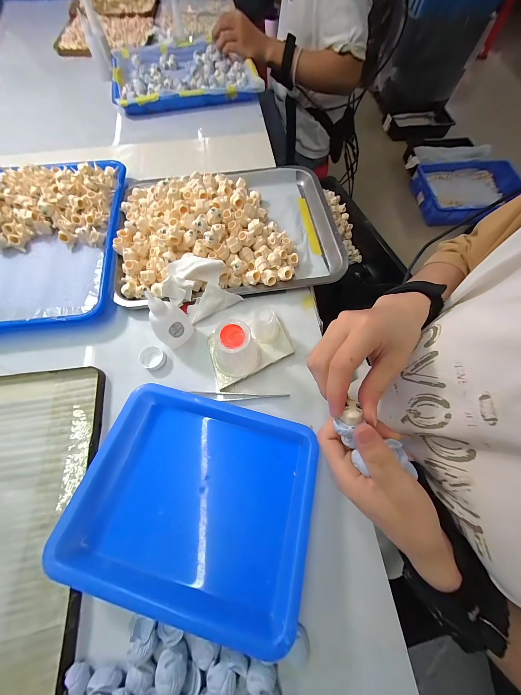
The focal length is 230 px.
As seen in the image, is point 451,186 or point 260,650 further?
point 451,186

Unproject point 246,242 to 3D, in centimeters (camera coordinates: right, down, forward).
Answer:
(-1.9, -15.0, 32.9)

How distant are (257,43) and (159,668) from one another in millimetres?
1026

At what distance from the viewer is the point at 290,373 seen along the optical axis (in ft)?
0.981

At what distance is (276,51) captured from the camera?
21.84 inches

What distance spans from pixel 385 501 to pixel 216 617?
0.162m

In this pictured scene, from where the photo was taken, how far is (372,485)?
0.174 m

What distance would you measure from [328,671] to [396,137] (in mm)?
2476

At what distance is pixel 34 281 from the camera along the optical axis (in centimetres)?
34.5

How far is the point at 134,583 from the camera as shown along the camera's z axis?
193 mm

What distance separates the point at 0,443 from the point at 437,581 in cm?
43.5

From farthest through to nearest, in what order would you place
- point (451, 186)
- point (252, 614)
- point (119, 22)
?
point (451, 186) → point (119, 22) → point (252, 614)

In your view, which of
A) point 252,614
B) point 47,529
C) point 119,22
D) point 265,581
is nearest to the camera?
point 252,614

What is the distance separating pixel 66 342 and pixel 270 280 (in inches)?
11.39

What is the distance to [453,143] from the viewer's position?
1517 millimetres

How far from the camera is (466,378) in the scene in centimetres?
16.8

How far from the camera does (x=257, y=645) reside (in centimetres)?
17.2

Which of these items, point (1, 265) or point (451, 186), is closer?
point (1, 265)

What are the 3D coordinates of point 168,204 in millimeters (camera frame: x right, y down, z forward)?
(-135, -209, 336)

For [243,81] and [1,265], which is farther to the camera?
[243,81]

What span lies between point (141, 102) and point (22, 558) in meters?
0.766

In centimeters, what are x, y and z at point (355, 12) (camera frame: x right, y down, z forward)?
(21.1, -74.1, 51.1)

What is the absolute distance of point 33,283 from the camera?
13.57 inches
